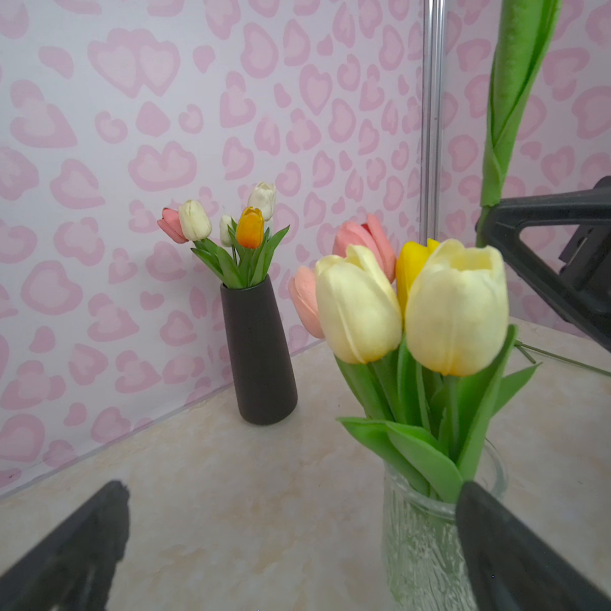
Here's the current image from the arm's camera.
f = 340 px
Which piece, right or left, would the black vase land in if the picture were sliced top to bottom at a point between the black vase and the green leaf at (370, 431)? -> left
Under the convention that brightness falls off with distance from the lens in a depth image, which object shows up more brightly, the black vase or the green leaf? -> the green leaf
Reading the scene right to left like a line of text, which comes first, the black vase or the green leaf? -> the green leaf
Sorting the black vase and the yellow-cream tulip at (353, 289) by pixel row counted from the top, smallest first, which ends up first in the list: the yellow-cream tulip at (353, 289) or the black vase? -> the yellow-cream tulip
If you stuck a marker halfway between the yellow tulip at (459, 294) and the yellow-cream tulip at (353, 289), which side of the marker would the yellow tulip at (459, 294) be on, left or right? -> right
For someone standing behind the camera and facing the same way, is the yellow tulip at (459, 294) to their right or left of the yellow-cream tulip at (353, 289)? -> right
